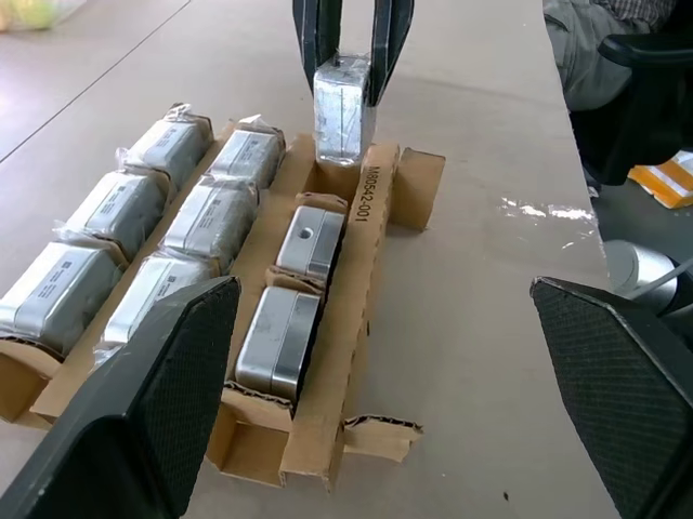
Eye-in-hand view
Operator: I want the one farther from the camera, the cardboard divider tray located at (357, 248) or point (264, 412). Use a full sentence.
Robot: Seen from the camera, of the cardboard divider tray located at (357, 248) and point (264, 412) the further one is the cardboard divider tray located at (357, 248).
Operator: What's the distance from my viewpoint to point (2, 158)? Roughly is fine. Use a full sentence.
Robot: Measured from the camera, point (2, 158) is 27 centimetres away.
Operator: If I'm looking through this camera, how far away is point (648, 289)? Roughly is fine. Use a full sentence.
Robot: The scene depth at point (648, 289) is 35 centimetres.
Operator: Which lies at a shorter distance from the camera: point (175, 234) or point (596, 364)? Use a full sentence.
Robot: In the comparison between point (175, 234) and point (596, 364), the closer to the camera is point (596, 364).
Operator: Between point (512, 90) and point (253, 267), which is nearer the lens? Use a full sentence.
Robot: Between point (253, 267) and point (512, 90), the lens is nearest to point (253, 267).
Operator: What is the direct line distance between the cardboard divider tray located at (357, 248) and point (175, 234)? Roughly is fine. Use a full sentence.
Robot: Going straight from the cardboard divider tray located at (357, 248) to point (175, 234) covers 8 centimetres.
